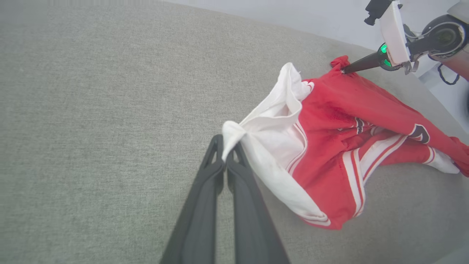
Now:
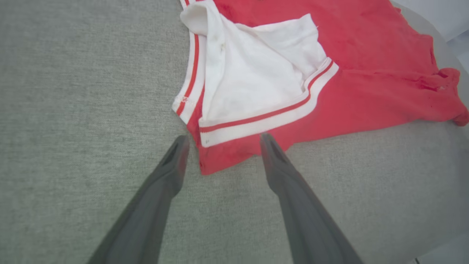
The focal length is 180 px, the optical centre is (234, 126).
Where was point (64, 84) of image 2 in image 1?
[107, 117]
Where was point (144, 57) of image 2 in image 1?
[163, 99]
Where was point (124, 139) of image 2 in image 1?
[148, 154]
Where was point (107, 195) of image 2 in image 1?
[135, 194]
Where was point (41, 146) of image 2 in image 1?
[90, 159]
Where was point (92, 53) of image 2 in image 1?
[127, 96]
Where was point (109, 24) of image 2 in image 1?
[138, 77]
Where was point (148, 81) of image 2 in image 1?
[165, 115]
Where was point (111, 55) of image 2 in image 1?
[140, 98]
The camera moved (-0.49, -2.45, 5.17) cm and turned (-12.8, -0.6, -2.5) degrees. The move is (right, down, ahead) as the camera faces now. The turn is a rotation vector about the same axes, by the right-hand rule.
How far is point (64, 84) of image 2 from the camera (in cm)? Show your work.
Match in image 1: (107, 117)
Lens distortion: too large to triangulate
Depth ≈ 12.3 cm
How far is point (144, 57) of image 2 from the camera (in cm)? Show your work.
Match in image 1: (163, 99)
Lens distortion: small
With the camera's turn undone = (163, 99) rotated by (12.8, 0.6, 2.5) degrees = (163, 53)
Disparity in x = 163 − 144 = 19 px
Pixels from centre = 163 − 234 = -71 px
Depth = (focal length × move right − pixels from centre × move ahead) / disparity = (180 × (-0.49) − (-71) × 5.17) / 19 = (-88.2 − (-367.07)) / 19 = 278.87 / 19 = 14.7 cm
